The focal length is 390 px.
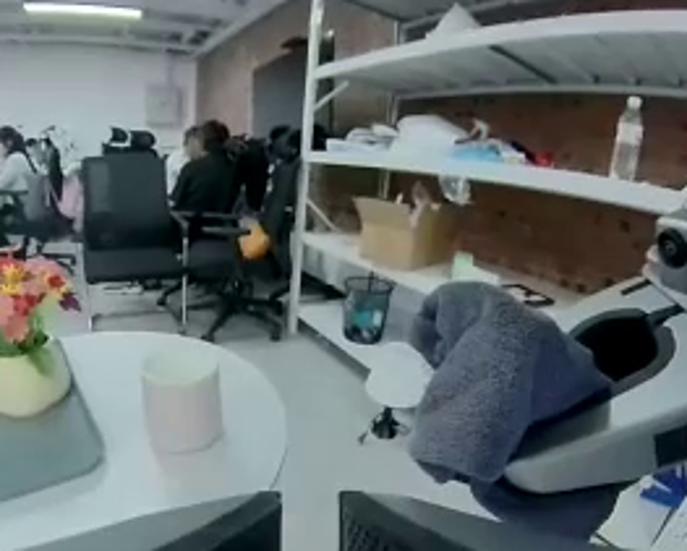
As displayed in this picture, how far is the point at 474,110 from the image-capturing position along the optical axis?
5.993 feet

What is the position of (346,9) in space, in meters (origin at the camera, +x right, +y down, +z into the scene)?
(0.047, -1.854, 2.487)

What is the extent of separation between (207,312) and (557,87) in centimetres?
211.0

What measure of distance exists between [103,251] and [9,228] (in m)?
1.293

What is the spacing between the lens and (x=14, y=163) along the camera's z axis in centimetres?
220.2

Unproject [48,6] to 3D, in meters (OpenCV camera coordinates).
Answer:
(-2.835, -2.759, 2.898)

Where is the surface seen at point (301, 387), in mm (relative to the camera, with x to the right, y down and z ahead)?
(-181, 497, 1685)

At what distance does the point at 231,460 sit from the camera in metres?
0.367

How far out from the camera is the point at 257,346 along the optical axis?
198.0 cm

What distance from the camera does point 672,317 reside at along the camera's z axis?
14.6cm

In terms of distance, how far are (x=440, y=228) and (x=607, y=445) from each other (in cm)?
140.9

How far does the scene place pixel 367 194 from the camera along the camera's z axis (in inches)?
95.09

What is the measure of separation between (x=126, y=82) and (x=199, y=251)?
13.526ft

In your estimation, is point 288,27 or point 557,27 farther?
point 288,27

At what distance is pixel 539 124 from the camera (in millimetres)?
1587

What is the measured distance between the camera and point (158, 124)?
16.016ft

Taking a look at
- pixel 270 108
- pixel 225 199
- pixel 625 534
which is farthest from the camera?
pixel 270 108

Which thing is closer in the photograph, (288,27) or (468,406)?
(468,406)

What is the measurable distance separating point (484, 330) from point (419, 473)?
1.316m

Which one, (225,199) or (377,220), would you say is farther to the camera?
(225,199)

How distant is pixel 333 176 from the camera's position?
8.443ft

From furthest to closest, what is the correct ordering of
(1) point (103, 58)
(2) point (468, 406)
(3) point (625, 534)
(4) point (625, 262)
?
(1) point (103, 58) > (4) point (625, 262) > (3) point (625, 534) > (2) point (468, 406)

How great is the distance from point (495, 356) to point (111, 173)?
2.337 metres
